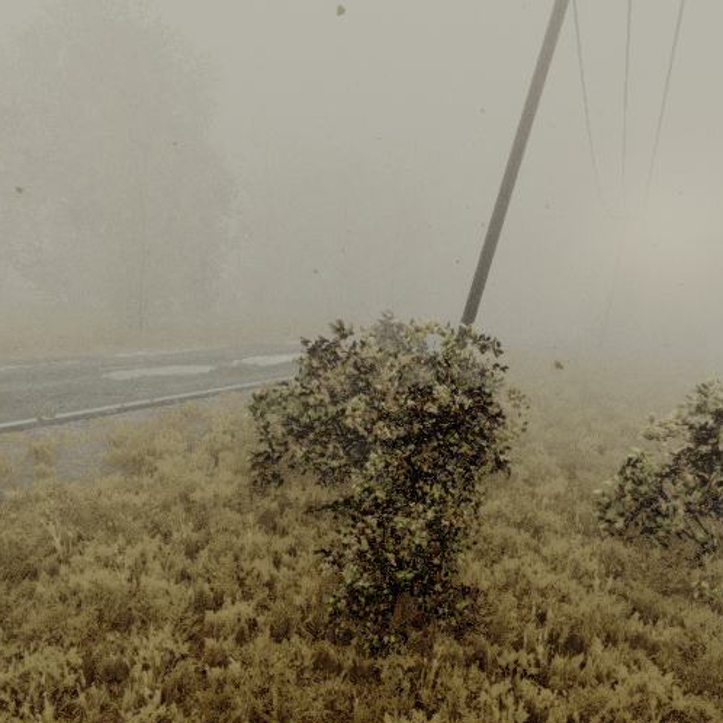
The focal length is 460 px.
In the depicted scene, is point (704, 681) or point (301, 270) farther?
point (301, 270)

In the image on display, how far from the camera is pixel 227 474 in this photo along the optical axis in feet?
24.2

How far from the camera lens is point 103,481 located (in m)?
7.03

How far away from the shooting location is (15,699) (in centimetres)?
386

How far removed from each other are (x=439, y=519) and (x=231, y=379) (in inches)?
466

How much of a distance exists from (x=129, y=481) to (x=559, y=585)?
6.67 m

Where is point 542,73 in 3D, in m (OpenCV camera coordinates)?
(3.23, -5.08, 8.52)

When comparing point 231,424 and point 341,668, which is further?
point 231,424

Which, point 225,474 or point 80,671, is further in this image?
point 225,474

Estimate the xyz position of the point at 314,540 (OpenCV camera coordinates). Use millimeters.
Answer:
(-621, 2401, 6051)

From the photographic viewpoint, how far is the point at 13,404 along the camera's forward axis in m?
10.7

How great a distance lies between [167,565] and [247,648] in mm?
1577

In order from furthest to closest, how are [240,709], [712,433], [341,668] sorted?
[712,433] → [341,668] → [240,709]

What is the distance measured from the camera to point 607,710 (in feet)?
12.0

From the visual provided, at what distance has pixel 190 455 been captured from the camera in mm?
8825

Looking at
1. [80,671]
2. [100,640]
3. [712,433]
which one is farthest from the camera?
[712,433]

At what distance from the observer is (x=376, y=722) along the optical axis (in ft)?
11.5

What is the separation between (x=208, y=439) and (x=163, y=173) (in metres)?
25.2

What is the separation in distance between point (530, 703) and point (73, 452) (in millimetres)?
8594

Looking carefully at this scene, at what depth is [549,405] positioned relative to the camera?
14296 millimetres

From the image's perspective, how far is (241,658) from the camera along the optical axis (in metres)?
4.19
